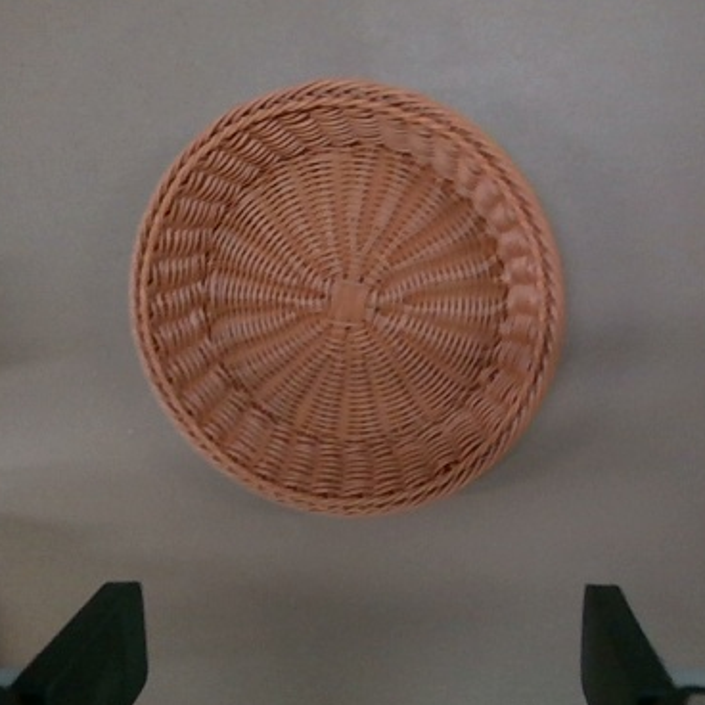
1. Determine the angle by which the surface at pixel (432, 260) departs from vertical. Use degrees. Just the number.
89
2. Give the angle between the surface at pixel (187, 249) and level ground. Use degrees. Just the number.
58
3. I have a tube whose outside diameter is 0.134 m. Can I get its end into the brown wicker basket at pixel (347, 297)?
Yes
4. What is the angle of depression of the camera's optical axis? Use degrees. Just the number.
75
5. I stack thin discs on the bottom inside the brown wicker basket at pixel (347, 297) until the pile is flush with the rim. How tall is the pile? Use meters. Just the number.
0.046
